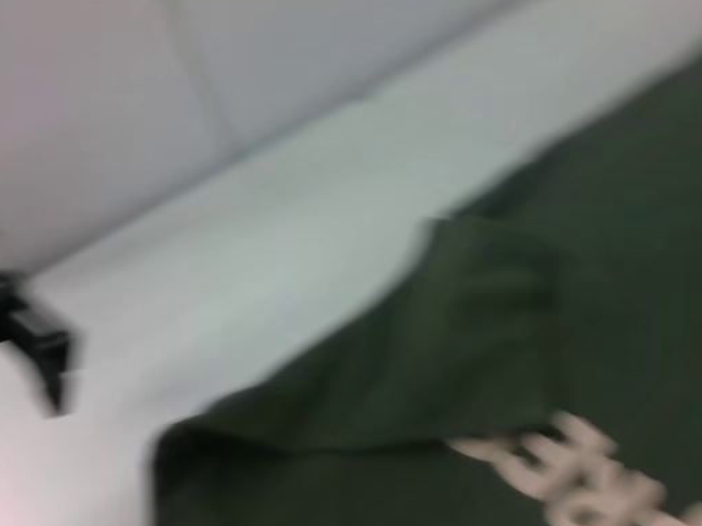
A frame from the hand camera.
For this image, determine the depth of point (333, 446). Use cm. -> 49.4
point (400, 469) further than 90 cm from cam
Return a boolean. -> False
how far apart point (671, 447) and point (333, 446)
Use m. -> 0.190
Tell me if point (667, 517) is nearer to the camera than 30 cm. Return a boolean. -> False
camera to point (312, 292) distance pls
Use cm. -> 63.7
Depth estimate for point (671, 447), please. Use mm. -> 411
